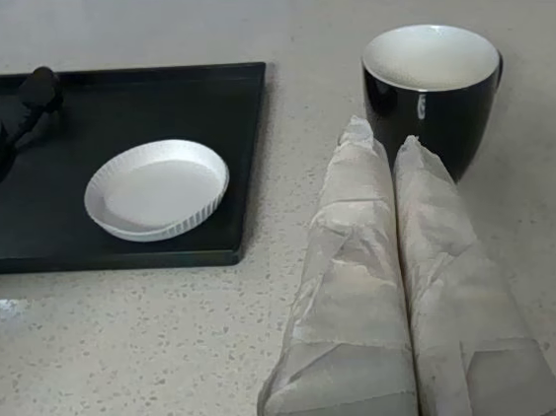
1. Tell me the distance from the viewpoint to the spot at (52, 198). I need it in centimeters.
46.3cm
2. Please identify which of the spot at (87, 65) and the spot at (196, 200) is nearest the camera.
the spot at (196, 200)
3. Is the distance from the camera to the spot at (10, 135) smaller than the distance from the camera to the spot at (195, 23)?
yep
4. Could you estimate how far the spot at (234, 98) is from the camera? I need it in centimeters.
54.1cm
